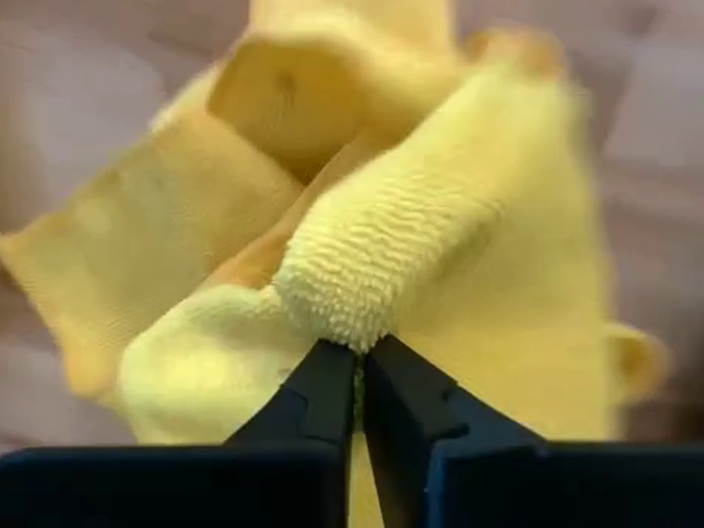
Is the surface at <352, 145> further away from the camera than the surface at <610, 37>?
nope
depth from camera for the surface at <641, 188>
19.8 centimetres
Give me the depth of the surface at <269, 57>.
13.2 centimetres
checking depth order, the surface at <103, 81> or the surface at <345, 329> nearer the camera?
the surface at <345, 329>
Compute the depth of the surface at <163, 49> in camera coordinates.
18.4 centimetres
Give the 3D distance separating the surface at <103, 81> and the surface at <641, 188>.
22.1 centimetres
